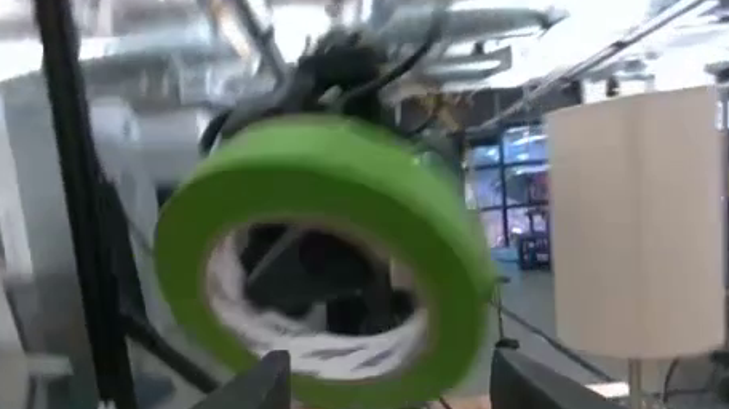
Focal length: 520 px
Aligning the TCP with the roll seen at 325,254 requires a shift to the left.
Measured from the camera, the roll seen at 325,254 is 239 millimeters away.
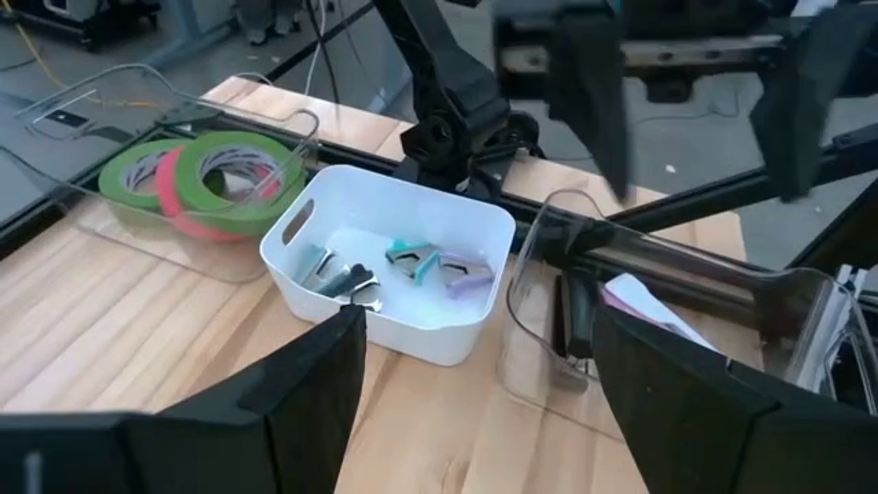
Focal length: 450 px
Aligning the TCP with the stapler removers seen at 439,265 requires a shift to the left.
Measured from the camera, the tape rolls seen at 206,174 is 442 millimeters away.
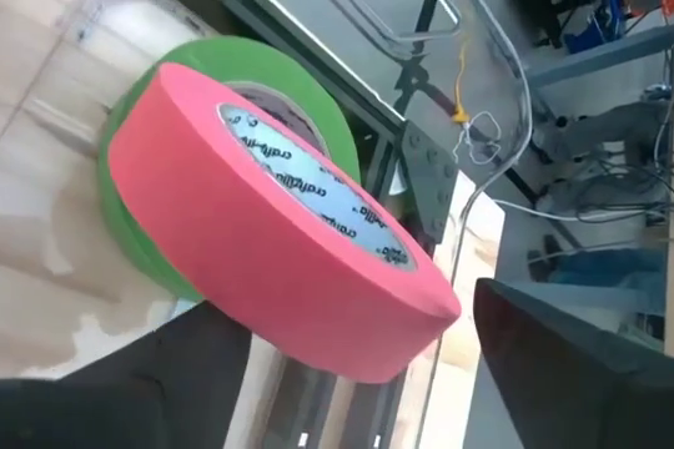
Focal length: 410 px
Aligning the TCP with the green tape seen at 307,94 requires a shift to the left.
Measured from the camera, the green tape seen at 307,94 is 196 millimeters away.
